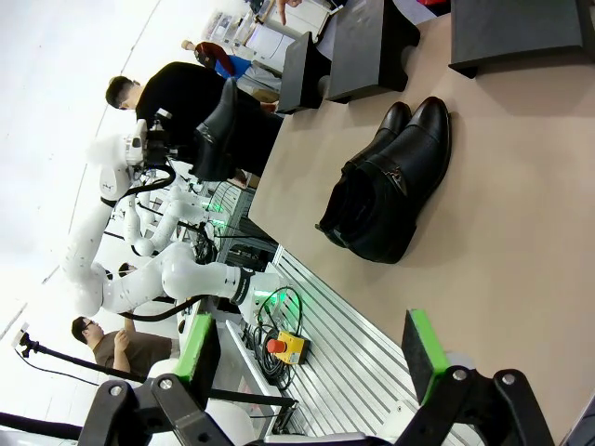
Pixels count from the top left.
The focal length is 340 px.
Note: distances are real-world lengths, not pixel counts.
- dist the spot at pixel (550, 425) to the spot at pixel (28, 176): 5.5 m
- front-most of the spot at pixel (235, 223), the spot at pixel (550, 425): The spot at pixel (550, 425)
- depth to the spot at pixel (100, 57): 3.6 m
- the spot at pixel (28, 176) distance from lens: 3.7 m
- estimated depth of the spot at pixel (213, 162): 0.8 m
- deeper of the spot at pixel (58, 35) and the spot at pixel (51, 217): The spot at pixel (51, 217)
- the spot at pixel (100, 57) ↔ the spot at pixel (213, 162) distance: 4.3 m
